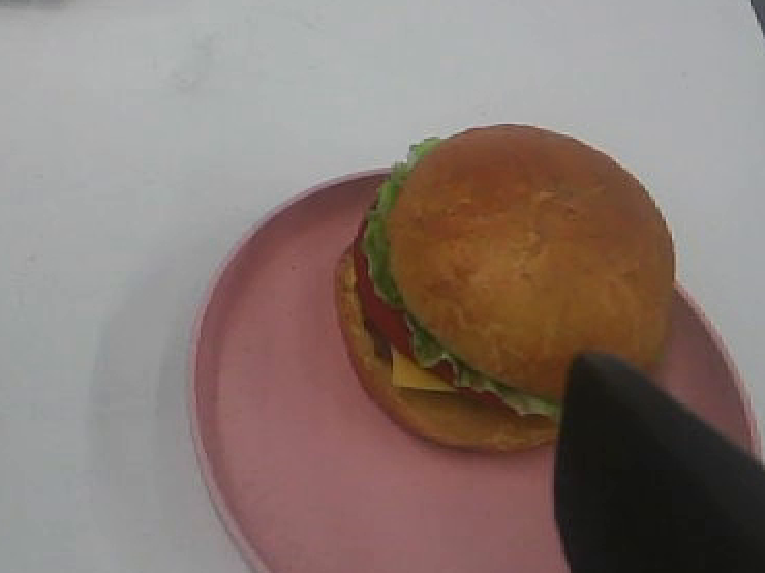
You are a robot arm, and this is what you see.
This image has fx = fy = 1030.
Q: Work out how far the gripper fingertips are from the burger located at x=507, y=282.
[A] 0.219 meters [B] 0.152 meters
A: [A] 0.219 meters
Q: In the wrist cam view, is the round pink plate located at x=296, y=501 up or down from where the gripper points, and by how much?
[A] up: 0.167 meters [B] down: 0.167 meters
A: [B] down: 0.167 meters
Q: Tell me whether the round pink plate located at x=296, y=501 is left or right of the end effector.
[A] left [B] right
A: [B] right
